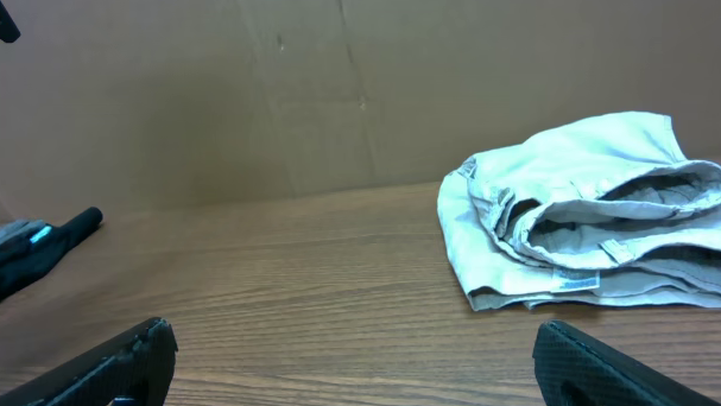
In terms of distance to the camera, between pixel (x=298, y=175) and pixel (x=475, y=50) the larger belongs to pixel (x=298, y=175).
The estimated depth of pixel (x=645, y=75) from the camera is 53 cm.
Between pixel (x=152, y=122) and pixel (x=327, y=264), the more distant from the lens is pixel (x=152, y=122).
Relative to the camera, pixel (x=558, y=12) sits at a depth of 51 cm.
The straight-line distance between pixel (x=152, y=122) and pixel (x=475, y=50) is 55 cm.
Pixel (x=645, y=75) lies at a distance from pixel (x=558, y=12) of about 15 cm.
